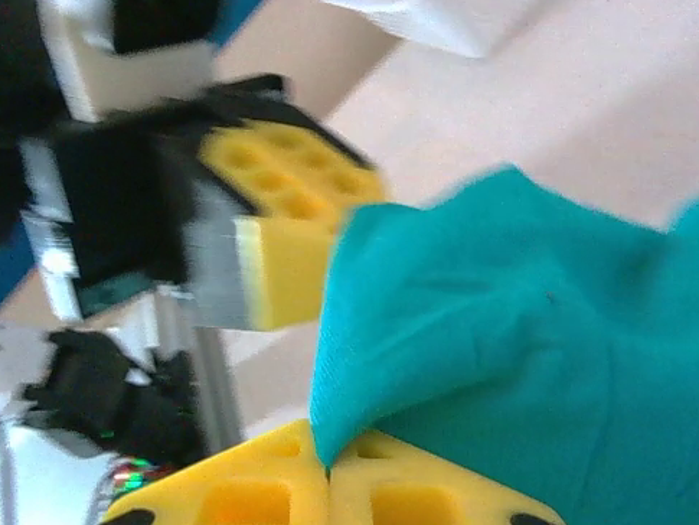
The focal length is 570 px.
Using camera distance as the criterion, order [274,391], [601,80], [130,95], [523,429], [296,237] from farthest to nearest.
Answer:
[274,391] > [601,80] > [130,95] > [296,237] > [523,429]

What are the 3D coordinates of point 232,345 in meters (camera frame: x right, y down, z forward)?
(-0.115, 0.081, 0.553)

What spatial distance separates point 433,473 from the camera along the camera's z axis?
0.074 meters

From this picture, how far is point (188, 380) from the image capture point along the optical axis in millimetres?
554

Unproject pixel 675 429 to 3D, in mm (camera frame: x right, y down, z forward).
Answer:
(66, 34, 118)

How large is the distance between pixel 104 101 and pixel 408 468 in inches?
5.48

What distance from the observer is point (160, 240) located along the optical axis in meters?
0.180

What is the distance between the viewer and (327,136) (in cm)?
17.4

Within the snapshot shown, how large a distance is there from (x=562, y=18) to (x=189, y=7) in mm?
419

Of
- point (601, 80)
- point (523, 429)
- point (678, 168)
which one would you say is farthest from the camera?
point (601, 80)

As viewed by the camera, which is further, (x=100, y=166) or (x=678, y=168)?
(x=678, y=168)

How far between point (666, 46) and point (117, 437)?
50.6cm

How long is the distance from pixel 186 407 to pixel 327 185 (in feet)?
1.391

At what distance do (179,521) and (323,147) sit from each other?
4.85 inches

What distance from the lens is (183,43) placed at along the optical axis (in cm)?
16.4

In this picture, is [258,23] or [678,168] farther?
[258,23]

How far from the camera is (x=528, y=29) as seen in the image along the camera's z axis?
50.4 cm

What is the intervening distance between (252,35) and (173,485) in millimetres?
673

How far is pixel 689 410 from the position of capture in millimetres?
119

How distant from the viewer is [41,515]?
0.629 meters

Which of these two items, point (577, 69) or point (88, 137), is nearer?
point (88, 137)

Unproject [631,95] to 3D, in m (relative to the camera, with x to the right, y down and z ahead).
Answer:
(0.193, -0.114, 0.391)

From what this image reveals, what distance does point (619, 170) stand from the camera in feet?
1.200
